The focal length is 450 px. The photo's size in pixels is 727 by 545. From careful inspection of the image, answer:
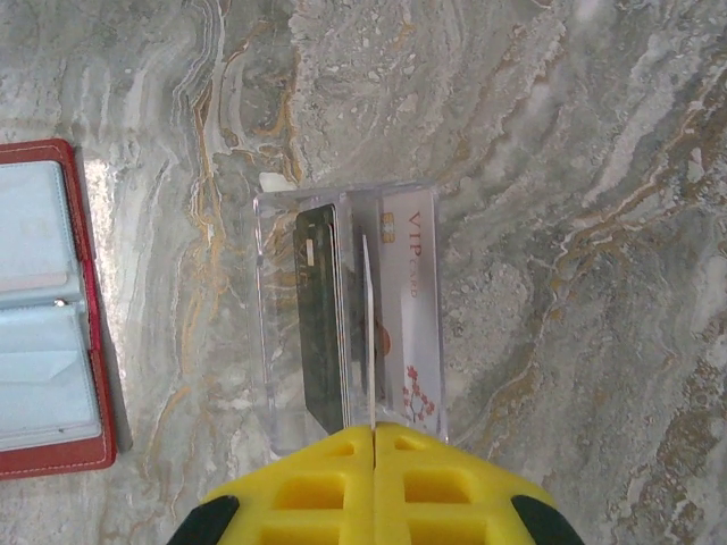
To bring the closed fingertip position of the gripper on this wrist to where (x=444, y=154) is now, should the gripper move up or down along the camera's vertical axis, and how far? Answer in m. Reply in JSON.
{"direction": "up", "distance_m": 0.092}

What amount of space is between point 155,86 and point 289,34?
68 mm

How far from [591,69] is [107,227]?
0.800ft

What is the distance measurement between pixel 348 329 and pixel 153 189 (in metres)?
0.121

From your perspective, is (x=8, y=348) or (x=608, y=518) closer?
(x=8, y=348)

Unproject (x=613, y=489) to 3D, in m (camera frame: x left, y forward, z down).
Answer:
(-0.128, 0.225, 0.111)

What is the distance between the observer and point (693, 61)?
0.210 m

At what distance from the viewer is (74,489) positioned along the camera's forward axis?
22.1 cm

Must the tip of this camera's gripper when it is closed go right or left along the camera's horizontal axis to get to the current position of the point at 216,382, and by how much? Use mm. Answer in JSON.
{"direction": "left", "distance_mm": 74}

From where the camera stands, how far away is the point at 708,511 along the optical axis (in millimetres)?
227

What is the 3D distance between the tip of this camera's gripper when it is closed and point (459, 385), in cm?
13.6

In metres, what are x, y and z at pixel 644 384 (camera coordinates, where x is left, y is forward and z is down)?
(-0.141, 0.221, 0.056)

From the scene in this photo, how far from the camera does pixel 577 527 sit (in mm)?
227

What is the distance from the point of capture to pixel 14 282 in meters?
0.206

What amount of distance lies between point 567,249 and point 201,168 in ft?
0.593

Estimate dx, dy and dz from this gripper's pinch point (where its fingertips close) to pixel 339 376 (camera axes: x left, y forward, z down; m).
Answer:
(0.011, 0.074, 0.004)

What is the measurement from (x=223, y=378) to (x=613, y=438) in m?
0.199

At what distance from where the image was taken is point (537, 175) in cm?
21.3

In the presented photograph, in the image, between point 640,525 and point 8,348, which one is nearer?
point 8,348

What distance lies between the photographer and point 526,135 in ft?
0.694

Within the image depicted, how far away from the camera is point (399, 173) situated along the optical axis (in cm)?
21.2

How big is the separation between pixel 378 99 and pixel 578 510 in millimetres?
230

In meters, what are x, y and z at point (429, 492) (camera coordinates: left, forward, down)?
(-0.011, 0.072, 0.036)

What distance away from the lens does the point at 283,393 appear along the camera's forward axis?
0.218 meters
